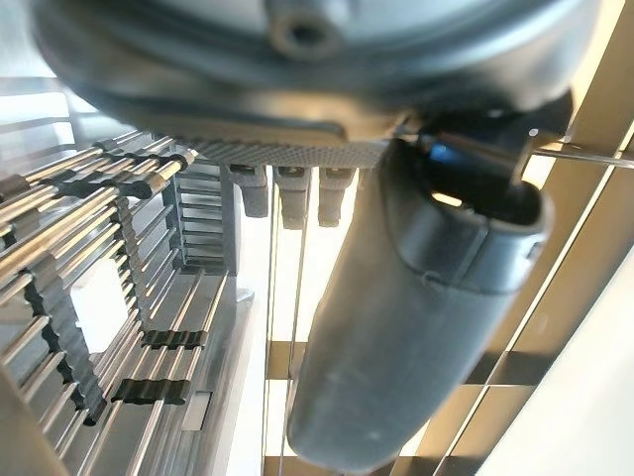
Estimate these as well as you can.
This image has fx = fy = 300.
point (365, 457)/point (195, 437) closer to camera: point (365, 457)
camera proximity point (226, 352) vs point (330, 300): point (330, 300)
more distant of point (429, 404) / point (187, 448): point (187, 448)
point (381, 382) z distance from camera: 2.5 inches
